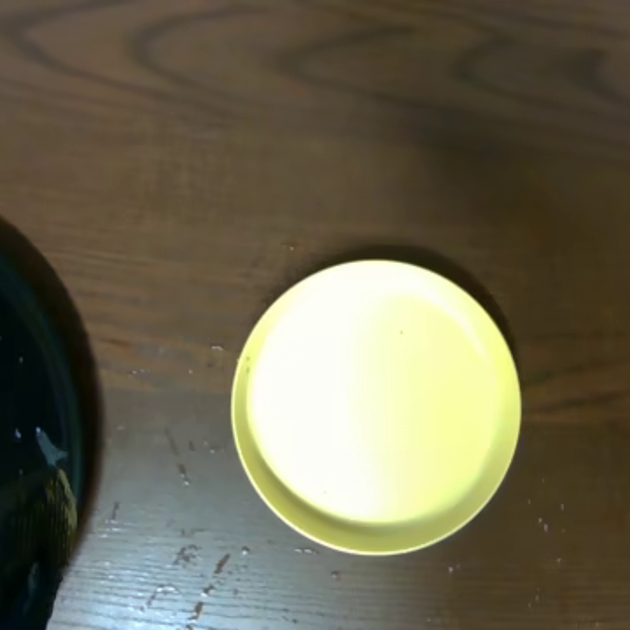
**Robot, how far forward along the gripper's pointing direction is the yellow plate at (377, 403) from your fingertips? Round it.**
0.25 meters.

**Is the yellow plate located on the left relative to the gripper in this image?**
No.

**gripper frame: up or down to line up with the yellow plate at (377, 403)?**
Down.

